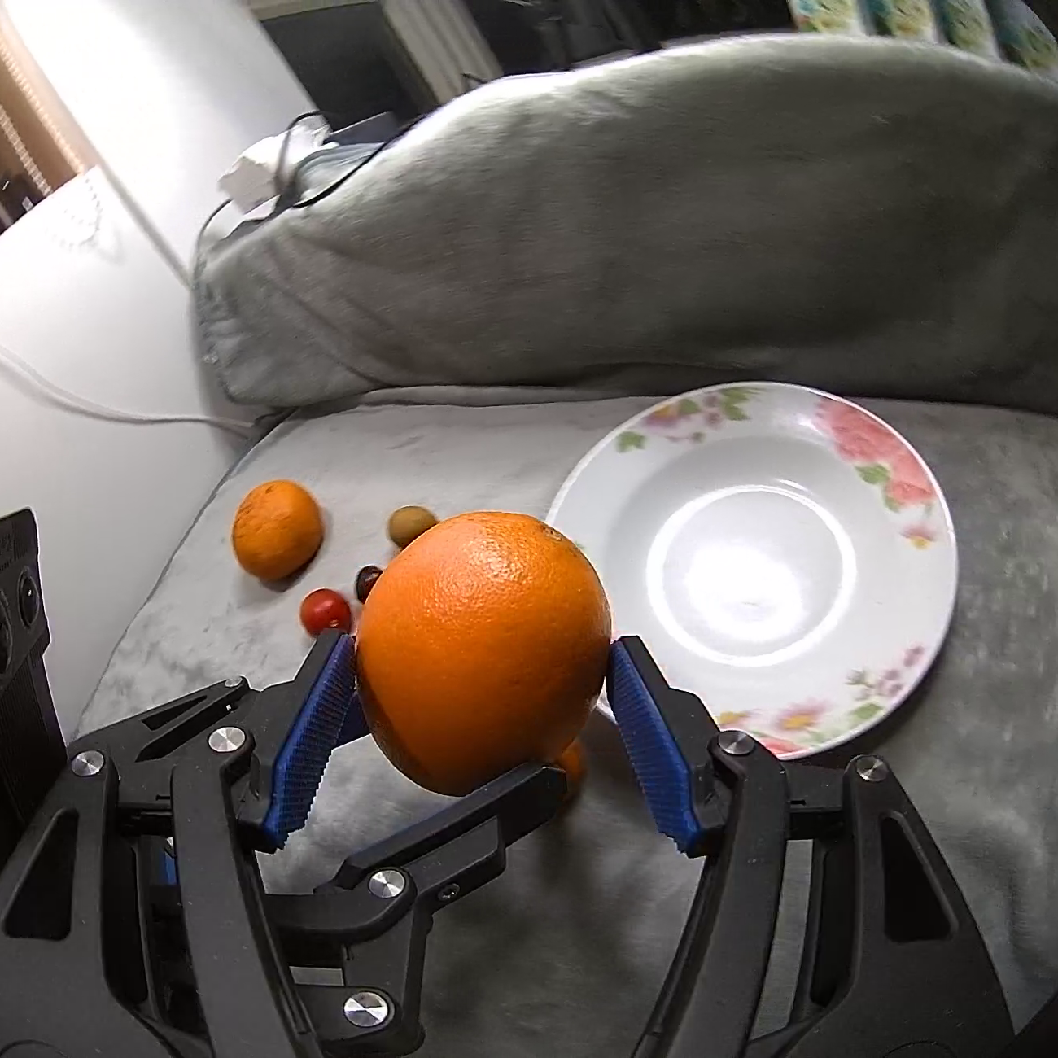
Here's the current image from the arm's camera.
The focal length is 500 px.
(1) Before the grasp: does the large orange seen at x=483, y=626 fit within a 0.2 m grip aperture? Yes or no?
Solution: Yes.
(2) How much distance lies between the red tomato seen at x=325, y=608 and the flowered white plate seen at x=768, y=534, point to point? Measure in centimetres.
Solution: The 3D distance between the red tomato seen at x=325, y=608 and the flowered white plate seen at x=768, y=534 comes to 23.4 cm.
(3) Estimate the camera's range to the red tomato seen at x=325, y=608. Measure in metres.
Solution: Looking through the camera, the red tomato seen at x=325, y=608 is about 0.274 m away.
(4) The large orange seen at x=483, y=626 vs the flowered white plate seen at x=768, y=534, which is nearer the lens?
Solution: In this photo, of the large orange seen at x=483, y=626 and the flowered white plate seen at x=768, y=534, the one closer to the camera is the large orange.
